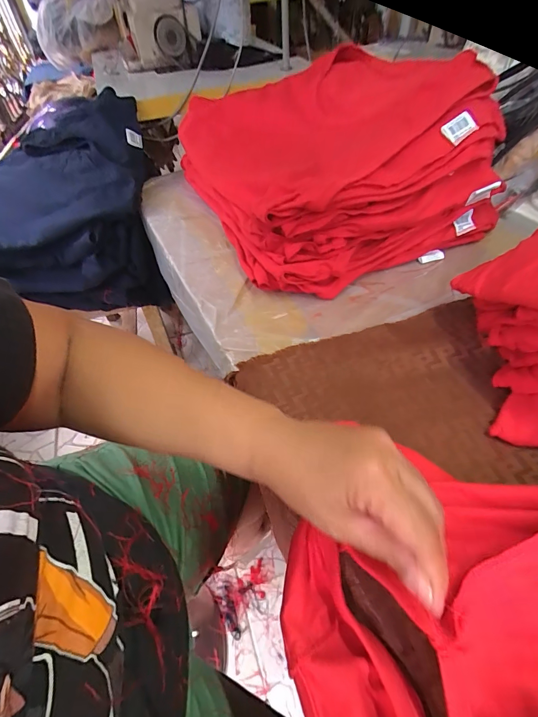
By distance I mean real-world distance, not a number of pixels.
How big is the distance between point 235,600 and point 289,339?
713 millimetres

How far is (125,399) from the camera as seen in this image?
9.37 inches

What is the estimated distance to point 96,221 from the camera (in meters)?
0.616

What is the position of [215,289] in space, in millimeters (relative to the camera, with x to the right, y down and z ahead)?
(-69, -91, 443)

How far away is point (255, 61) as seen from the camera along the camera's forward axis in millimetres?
835

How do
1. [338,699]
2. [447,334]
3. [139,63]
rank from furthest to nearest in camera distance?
[139,63]
[447,334]
[338,699]

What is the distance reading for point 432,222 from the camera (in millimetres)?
447

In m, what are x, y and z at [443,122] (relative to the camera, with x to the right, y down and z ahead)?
(0.214, -0.290, 0.416)

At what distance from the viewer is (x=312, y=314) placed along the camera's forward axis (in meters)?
0.414

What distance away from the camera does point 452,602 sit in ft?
0.635

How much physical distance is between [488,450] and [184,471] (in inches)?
12.88

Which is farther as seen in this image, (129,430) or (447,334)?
(447,334)

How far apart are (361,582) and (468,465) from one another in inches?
5.34

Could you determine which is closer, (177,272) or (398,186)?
(398,186)

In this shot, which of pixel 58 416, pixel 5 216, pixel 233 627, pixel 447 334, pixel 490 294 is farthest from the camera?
pixel 233 627

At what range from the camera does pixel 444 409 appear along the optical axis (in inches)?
12.84

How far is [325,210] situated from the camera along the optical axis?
1.289 feet

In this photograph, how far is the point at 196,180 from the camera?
637 millimetres

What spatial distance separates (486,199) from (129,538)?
564 millimetres

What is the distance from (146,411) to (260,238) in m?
0.298

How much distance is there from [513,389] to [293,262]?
0.265 meters

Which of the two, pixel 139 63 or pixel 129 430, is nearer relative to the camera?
pixel 129 430

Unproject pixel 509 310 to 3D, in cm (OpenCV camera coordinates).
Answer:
(22.4, -4.4, 31.6)
